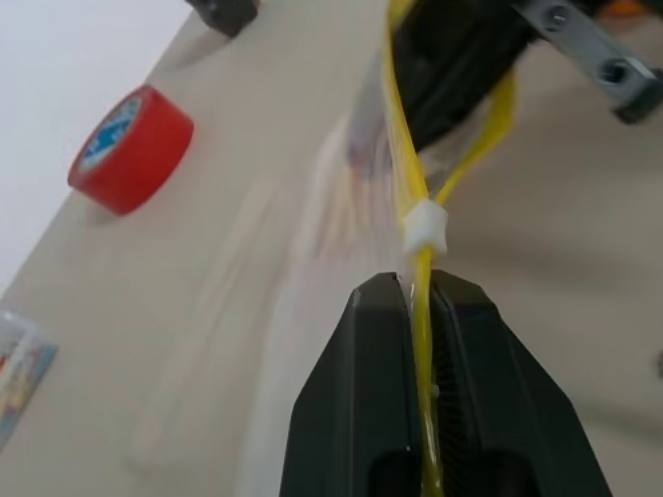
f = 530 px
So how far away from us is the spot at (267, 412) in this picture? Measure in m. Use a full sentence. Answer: The camera sees the spot at (267, 412) at a depth of 0.211m.
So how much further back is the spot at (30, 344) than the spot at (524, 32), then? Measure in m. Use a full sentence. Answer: Taking the spot at (524, 32) as the reference, the spot at (30, 344) is farther away by 0.245m.
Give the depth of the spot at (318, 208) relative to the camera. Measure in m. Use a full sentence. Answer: The camera sees the spot at (318, 208) at a depth of 0.266m.
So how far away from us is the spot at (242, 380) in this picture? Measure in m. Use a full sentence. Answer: Relative to the camera, the spot at (242, 380) sits at a depth of 0.234m.
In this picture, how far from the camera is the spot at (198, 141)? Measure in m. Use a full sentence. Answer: The range from the camera to the spot at (198, 141) is 0.445m.
